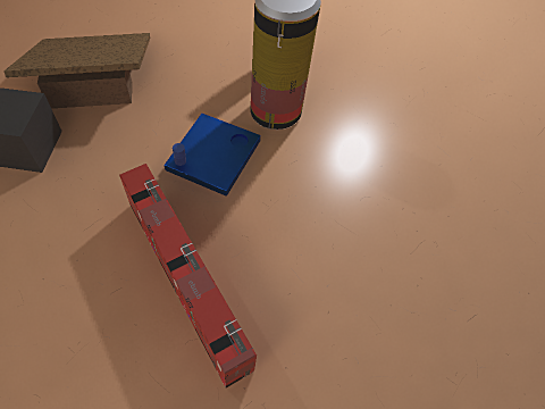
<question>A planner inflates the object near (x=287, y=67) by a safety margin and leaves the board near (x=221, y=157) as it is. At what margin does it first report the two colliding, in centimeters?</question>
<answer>1.5</answer>
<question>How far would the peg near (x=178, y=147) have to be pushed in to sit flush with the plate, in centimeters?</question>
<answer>2.0</answer>
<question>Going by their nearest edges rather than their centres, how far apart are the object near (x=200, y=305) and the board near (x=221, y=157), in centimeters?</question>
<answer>2.8</answer>
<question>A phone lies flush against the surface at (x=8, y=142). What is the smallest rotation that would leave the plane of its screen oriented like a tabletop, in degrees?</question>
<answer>90</answer>
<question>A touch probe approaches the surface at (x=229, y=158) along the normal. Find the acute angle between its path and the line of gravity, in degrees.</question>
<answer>0</answer>
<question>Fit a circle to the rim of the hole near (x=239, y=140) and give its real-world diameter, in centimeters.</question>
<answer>1.7</answer>
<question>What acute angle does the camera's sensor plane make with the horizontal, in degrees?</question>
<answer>32</answer>
